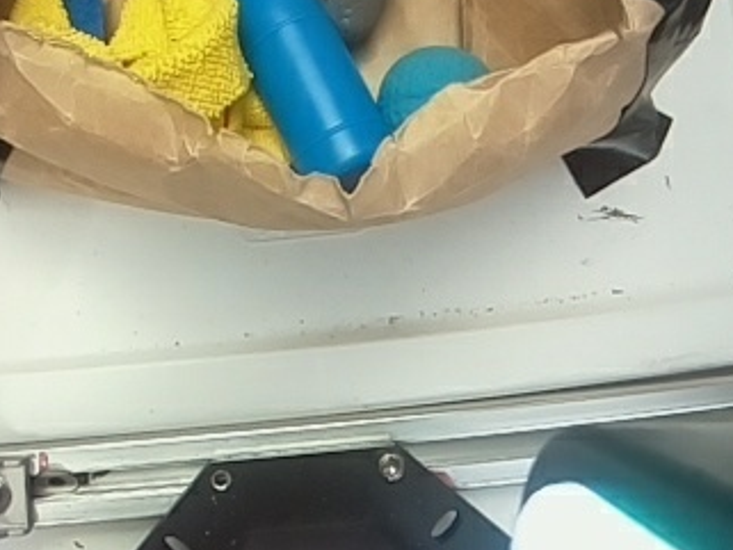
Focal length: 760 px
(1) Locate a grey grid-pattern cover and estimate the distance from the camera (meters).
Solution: I don't see any grey grid-pattern cover in this image.
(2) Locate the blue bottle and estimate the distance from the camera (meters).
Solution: (288, 53), 0.24 m
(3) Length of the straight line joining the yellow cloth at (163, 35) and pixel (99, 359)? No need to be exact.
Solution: Estimated: 0.12 m.
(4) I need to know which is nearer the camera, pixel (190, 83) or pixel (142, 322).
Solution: Pixel (190, 83) is the nearer one.
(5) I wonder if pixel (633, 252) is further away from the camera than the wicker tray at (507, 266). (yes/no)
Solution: The camera can't see the wicker tray from here.
